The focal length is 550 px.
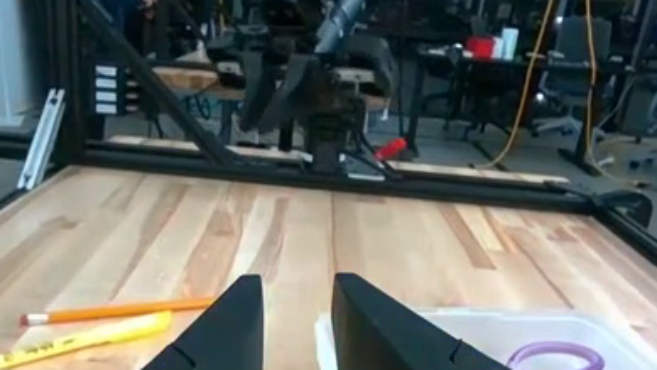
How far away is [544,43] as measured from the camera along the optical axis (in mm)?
3800

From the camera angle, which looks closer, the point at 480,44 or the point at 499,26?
the point at 480,44

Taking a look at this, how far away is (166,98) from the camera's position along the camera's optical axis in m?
0.732

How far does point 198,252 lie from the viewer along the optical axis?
1.752 ft

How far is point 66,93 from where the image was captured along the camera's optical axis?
0.719 m

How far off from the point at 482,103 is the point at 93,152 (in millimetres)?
3429

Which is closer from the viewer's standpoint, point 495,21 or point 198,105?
point 198,105

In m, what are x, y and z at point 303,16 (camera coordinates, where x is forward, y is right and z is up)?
(0.490, -0.024, 0.148)

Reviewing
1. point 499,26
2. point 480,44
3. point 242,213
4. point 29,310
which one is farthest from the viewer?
point 499,26

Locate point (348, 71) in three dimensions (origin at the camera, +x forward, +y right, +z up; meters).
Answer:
(0.502, 0.016, 0.101)

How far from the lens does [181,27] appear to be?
6.690ft

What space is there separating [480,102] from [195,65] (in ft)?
8.090

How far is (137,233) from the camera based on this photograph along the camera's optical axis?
56.0 centimetres

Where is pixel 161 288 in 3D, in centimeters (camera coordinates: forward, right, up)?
(45.9, -14.5, -8.9)

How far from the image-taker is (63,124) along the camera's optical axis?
72.8 centimetres

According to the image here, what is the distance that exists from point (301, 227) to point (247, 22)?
0.235 metres

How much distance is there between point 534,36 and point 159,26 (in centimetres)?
276.2

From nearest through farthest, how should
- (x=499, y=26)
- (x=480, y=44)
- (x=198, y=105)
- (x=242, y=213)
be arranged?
(x=242, y=213) < (x=198, y=105) < (x=480, y=44) < (x=499, y=26)

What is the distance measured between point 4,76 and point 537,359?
153.05 inches

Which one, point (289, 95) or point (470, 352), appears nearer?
point (470, 352)

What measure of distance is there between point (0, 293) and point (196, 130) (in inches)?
14.97

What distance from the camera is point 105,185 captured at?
690mm

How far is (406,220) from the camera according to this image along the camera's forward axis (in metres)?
0.692
